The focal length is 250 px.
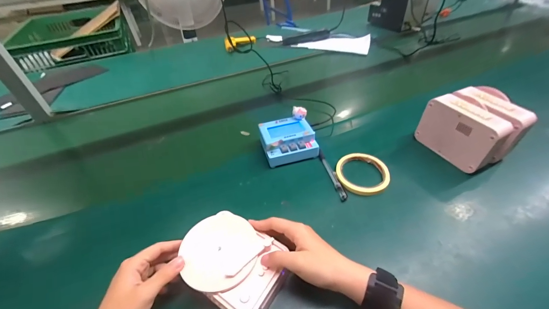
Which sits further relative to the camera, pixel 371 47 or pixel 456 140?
pixel 371 47

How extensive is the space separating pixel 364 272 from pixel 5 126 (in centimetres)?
92.5

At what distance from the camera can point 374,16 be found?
108.6cm

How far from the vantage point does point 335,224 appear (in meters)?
0.39

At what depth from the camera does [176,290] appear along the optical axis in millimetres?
331

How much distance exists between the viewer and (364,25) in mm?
1141

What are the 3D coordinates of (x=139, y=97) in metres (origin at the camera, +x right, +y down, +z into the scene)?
(-0.431, -0.182, 0.791)

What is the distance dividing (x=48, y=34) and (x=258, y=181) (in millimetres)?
1801

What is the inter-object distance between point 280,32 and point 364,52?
0.46 m

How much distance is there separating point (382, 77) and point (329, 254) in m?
0.86

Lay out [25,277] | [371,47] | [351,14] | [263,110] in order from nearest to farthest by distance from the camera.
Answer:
[25,277] < [263,110] < [371,47] < [351,14]

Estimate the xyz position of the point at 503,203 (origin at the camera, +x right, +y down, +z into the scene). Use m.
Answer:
(0.401, 0.087, 0.434)

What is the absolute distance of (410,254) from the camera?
0.36 metres

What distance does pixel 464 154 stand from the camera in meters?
0.44

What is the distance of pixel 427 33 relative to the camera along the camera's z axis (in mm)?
942

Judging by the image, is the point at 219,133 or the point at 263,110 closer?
the point at 219,133

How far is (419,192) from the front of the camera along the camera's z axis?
414 mm

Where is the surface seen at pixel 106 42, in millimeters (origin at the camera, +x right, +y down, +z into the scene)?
(-764, -510, 1126)

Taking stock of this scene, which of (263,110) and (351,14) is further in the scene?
(351,14)

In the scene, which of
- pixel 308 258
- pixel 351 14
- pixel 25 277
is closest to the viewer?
pixel 308 258

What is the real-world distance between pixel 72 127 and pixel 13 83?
0.16 metres

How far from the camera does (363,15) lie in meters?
1.13

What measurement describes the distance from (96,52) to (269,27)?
2.621ft
